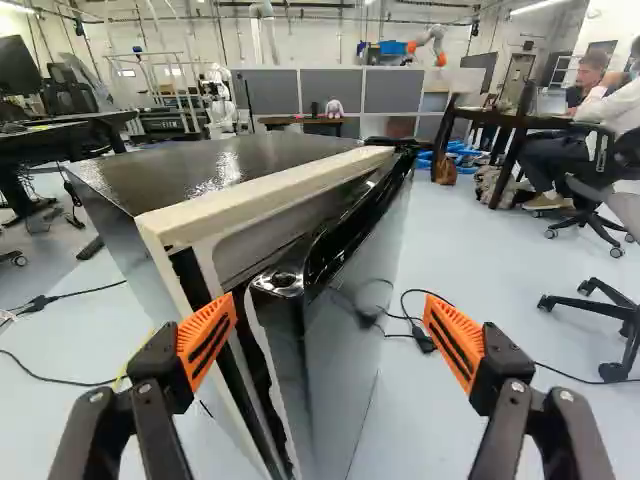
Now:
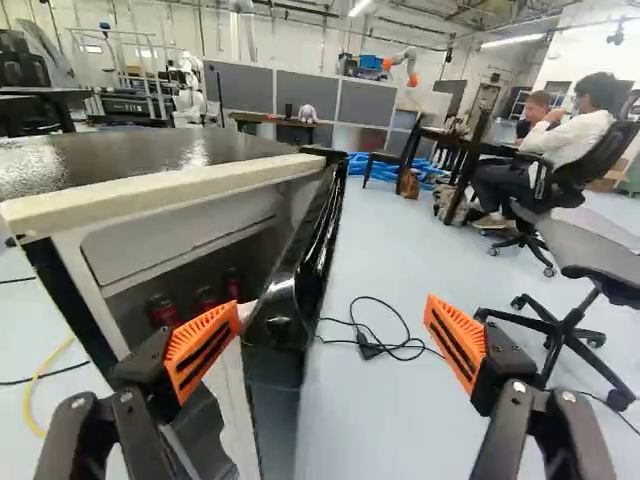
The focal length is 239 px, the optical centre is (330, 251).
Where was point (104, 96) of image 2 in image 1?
[143, 116]
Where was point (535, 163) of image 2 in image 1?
[593, 133]
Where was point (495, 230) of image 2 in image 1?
[550, 210]
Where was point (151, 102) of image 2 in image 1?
[184, 117]
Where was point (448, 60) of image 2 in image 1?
[474, 34]
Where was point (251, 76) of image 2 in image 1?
[276, 79]
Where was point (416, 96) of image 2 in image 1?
[445, 76]
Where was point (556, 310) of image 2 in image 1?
[629, 294]
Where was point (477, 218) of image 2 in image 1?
[528, 199]
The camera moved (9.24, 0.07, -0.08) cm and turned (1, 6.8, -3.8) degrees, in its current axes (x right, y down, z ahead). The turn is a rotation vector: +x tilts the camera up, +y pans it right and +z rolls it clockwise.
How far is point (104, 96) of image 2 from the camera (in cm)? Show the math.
Same point in image 1: (143, 116)
Lens distortion: too large to triangulate
Depth ≈ 393.3 cm
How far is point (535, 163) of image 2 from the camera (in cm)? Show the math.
Same point in image 1: (593, 133)
Lens distortion: too large to triangulate
Depth ≈ 164.2 cm
